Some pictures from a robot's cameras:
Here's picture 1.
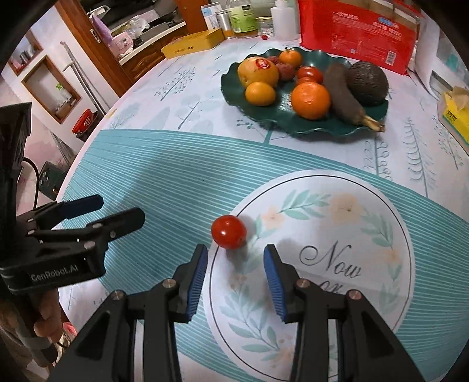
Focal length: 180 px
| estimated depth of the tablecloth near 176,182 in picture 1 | 0.19 metres. |
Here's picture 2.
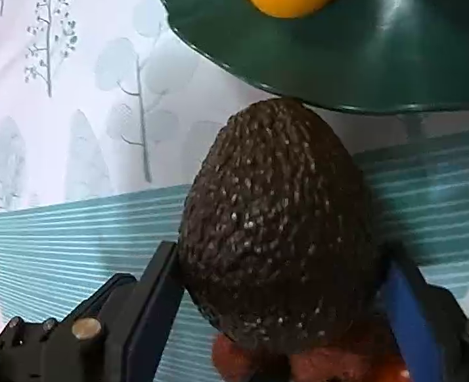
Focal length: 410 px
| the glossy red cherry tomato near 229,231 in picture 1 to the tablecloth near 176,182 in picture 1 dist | 0.09 metres. |
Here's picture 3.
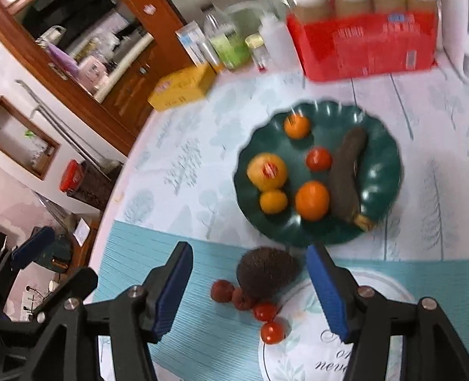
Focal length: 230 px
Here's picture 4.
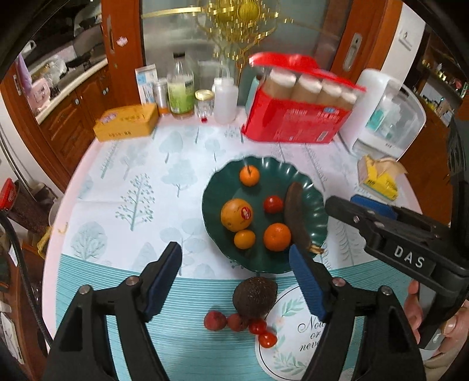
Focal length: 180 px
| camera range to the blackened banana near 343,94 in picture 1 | 0.15 metres. |
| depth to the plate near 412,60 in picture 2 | 0.10 metres. |
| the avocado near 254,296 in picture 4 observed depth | 0.21 metres. |
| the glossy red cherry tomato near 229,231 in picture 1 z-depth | 0.13 metres. |
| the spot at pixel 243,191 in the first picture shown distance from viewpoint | 0.17 metres. |
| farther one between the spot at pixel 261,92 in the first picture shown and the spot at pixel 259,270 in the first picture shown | The spot at pixel 261,92 in the first picture shown. |
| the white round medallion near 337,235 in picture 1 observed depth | 0.13 metres. |
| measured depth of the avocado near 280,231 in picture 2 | 0.09 metres. |
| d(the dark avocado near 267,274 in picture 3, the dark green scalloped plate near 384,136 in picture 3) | 0.24 metres. |
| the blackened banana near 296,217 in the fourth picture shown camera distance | 0.30 metres. |
